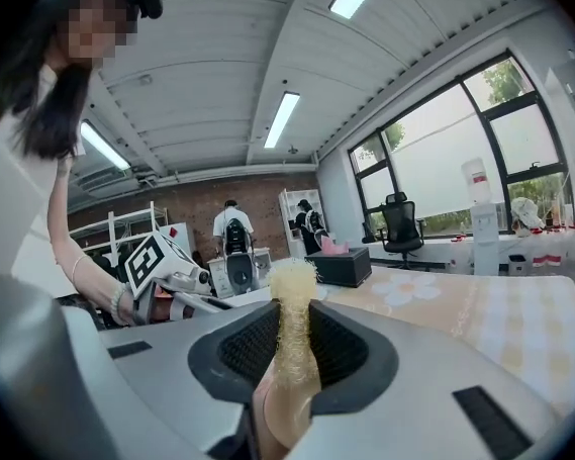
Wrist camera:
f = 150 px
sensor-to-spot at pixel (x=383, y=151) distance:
2.43 m.
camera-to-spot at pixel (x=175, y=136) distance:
2.02 m.
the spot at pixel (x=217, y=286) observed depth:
2.39 m.
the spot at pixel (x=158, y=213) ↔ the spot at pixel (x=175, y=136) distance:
1.55 m.
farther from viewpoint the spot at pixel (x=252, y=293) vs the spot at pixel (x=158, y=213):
The spot at pixel (x=158, y=213).
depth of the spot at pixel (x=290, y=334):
0.10 m.
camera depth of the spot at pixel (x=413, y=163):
2.02 m.
